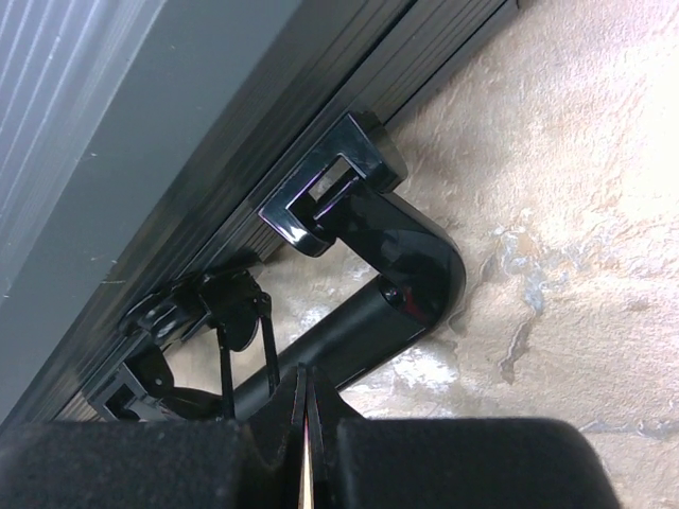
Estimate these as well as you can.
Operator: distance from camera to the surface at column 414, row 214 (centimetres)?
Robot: Depth: 12.5 cm.
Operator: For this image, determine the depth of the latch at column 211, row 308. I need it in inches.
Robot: It's roughly 5.4 in from the lens.
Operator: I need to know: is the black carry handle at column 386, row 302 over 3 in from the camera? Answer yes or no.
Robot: yes
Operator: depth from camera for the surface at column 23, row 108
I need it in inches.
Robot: 3.3 in.
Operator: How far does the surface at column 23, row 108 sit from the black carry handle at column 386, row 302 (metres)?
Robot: The distance is about 0.103 m.
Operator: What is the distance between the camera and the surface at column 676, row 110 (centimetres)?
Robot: Estimated at 12.0 cm.
